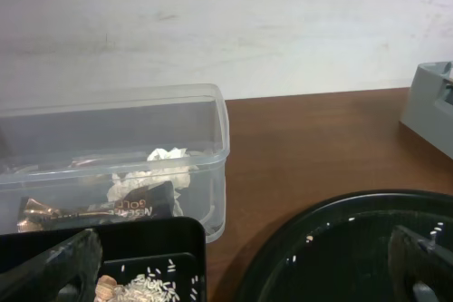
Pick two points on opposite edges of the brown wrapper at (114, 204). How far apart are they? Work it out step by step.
Real size ≈ 15.2 cm
Edge pixels: (19, 216), (173, 198)
Size in pixels = √((173 − 19)² + (216 − 198)²) = 155 px
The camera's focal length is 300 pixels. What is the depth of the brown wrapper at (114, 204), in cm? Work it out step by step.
Depth = focal length × real size / size in pixels = 300 × 15.2 / 155 = 29.4 cm
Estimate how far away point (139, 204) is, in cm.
28.4
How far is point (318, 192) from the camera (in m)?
0.369
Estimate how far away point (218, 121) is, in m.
0.336
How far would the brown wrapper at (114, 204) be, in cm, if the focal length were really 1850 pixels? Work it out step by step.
Depth = focal length × real size / size in pixels = 1850 × 15.2 / 155 = 181.4 cm
